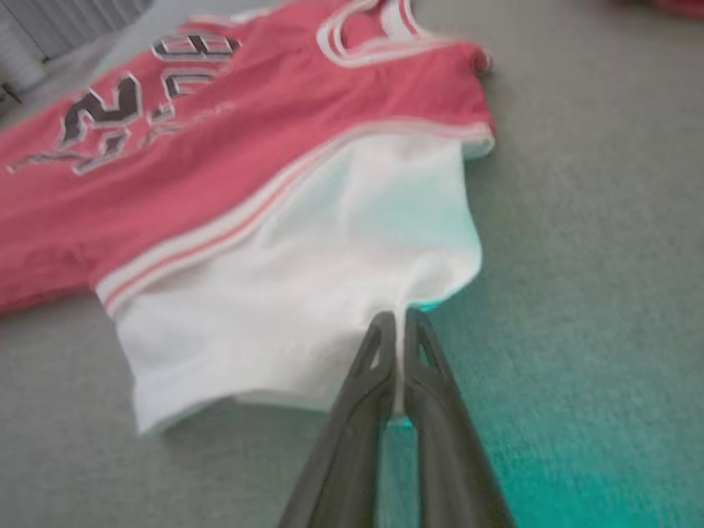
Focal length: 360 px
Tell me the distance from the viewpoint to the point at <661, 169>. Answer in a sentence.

Relative to the camera, the point at <661, 169> sits at a depth of 0.113 m.

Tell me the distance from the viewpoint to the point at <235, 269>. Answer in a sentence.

Relative to the camera, the point at <235, 269> sits at a depth of 0.142 m.

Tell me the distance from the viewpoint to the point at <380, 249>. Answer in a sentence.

Relative to the camera, the point at <380, 249> sits at a depth of 0.125 m.

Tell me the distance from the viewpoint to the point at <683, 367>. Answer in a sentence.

Relative to the camera, the point at <683, 367> sits at a depth of 0.080 m.

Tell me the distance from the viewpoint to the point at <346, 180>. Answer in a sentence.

Relative to the camera, the point at <346, 180> sits at a depth of 0.142 m.

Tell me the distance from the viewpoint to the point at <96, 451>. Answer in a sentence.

Relative to the camera, the point at <96, 451> sits at a depth of 0.126 m.

